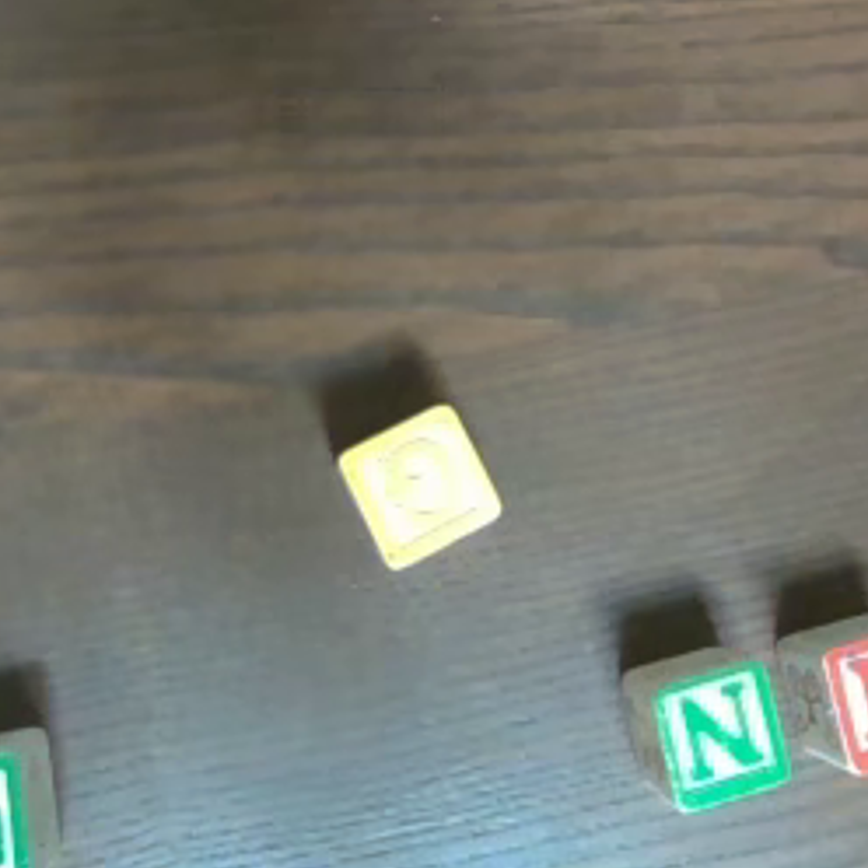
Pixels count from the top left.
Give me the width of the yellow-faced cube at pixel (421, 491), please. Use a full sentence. The yellow-faced cube at pixel (421, 491) is approximately 3 centimeters in width.
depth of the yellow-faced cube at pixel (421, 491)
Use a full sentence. The camera sees the yellow-faced cube at pixel (421, 491) at a depth of 27 centimeters.
